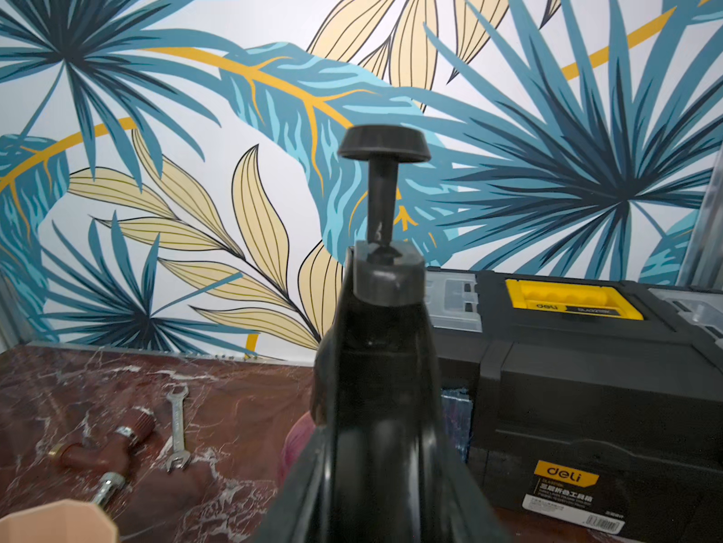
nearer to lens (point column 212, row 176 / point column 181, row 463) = point column 181, row 463
